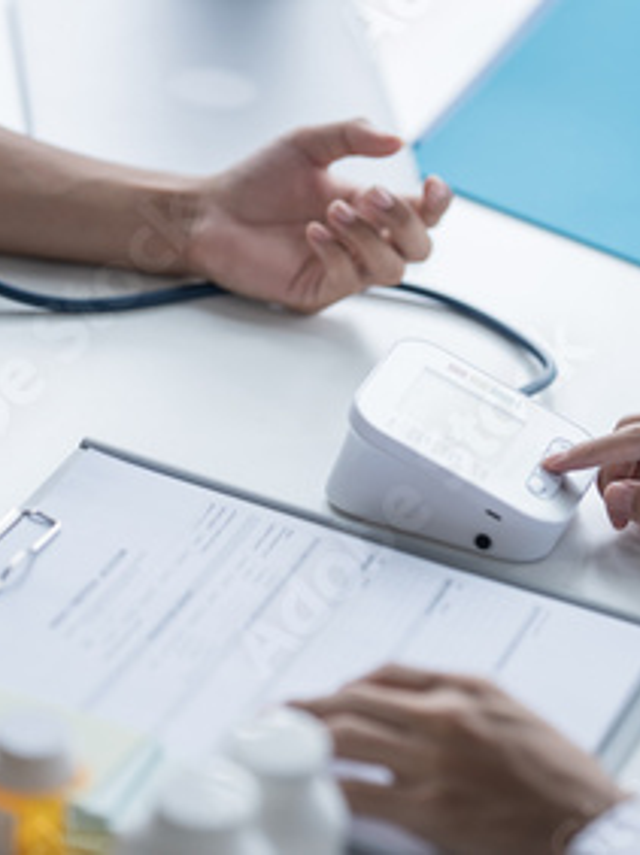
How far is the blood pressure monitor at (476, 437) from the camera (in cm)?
95.9
